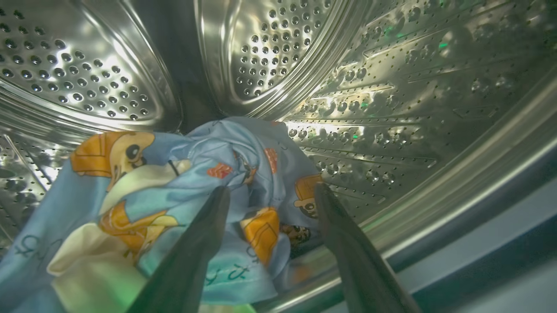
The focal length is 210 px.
pixel (178,86) camera depth:
0.260 m.
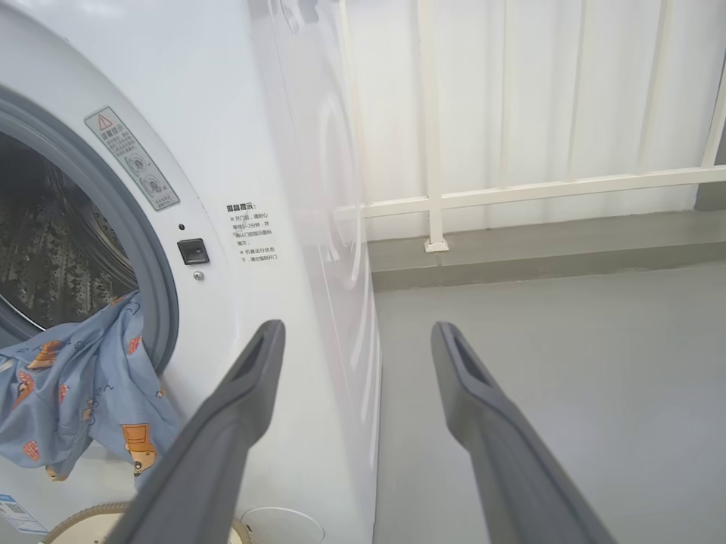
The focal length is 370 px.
the white railing at (583,186) camera depth:
0.968 m.
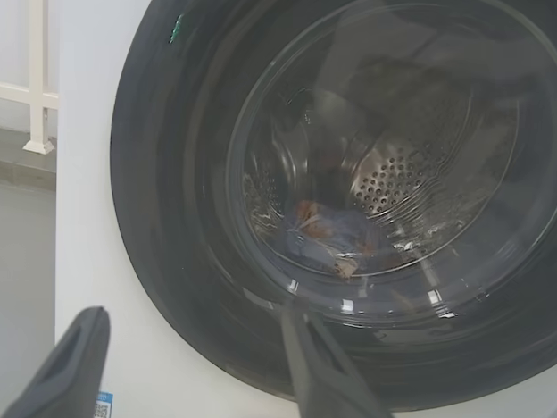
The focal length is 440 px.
pixel (9,206) camera depth:
0.986 m.
